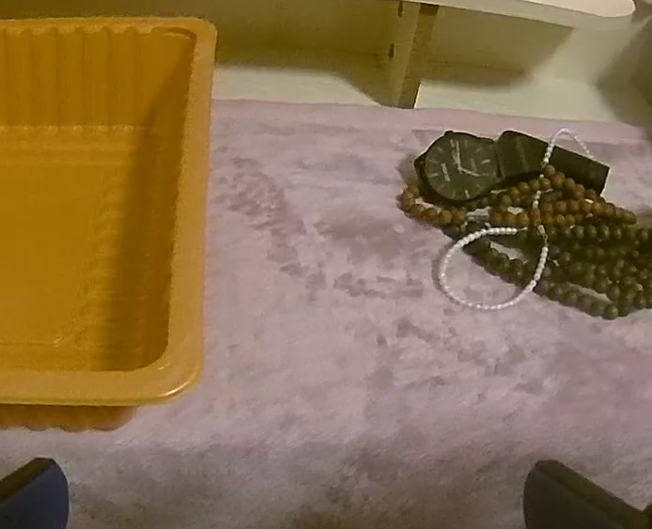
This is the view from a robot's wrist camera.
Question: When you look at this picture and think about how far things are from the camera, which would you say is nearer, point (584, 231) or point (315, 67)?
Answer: Point (584, 231).

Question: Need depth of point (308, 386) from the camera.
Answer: 30.3 centimetres.

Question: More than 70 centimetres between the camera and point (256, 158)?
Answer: No.

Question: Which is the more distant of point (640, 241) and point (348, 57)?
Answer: Point (348, 57).

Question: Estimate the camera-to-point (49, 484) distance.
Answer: 12.1 centimetres.

